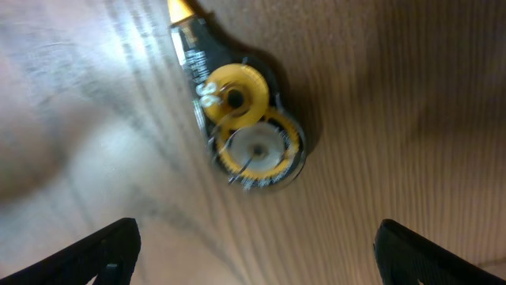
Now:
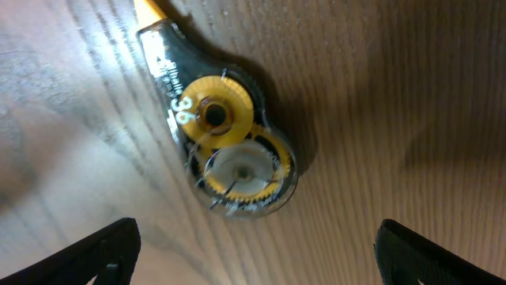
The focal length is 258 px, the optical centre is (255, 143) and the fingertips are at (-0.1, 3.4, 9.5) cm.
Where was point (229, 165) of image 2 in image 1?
[245, 144]
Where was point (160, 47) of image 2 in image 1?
[189, 39]
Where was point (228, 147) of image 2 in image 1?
[245, 128]
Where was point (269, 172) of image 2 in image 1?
[281, 150]
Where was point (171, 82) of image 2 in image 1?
[198, 70]
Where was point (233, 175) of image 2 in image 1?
[248, 154]
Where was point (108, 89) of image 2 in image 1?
[138, 77]
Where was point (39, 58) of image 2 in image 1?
[78, 50]
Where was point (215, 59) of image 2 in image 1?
[236, 50]
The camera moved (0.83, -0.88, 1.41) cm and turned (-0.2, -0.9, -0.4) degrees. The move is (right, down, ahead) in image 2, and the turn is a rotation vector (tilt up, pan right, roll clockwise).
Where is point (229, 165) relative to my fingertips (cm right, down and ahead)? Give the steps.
Match in image 1: (245, 144)
Lens distortion: small
With the camera's turn undone = (245, 144) rotated by (0.2, 0.9, 0.4) degrees = (249, 143)
Disparity in y = 143 - 165 = -22 px
Pixels from centre = 143 - 143 = 0 px
Depth = (focal length × move down - pixels from centre × move ahead) / disparity = (258 × (-0.88) - 0 × 1.41) / (-22) = (-227.04 - 0) / (-22) = -227.04 / (-22) = 10.3 cm
Right of the camera = (x - centre x) × depth / focal length = (229 - 255) × 10.3 / 258 = -1.0 cm
Down from the camera = (y - centre y) × depth / focal length = (165 - 143) × 10.3 / 258 = 0.9 cm
From the fingertips = (right, down, depth) - fingertips = (-1.0, 0.9, 10.3) - (-0.1, 3.4, 9.5) = (-0.9, -2.5, 0.8) cm
If I closed now, would that point be between the fingertips? no
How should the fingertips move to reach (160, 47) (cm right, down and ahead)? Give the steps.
Match in image 1: (189, 39)
Lens distortion: small
With the camera's turn undone = (189, 39) rotated by (0.2, 0.9, 0.4) degrees = (194, 38)
Disparity in x = 194 - 160 = 34 px
Pixels from centre = 194 - 255 = -61 px
Depth = (focal length × move right - pixels from centre × move ahead) / disparity = (258 × 0.83 - (-61) × 1.41) / 34 = (214.14 - (-86.01)) / 34 = 300.15 / 34 = 8.8 cm
Right of the camera = (x - centre x) × depth / focal length = (160 - 255) × 8.8 / 258 = -3.2 cm
Down from the camera = (y - centre y) × depth / focal length = (47 - 143) × 8.8 / 258 = -3.3 cm
From the fingertips = (right, down, depth) - fingertips = (-3.2, -3.3, 8.8) - (-0.1, 3.4, 9.5) = (-3.1, -6.7, -0.7) cm
If I closed now, would that point be between the fingertips? no
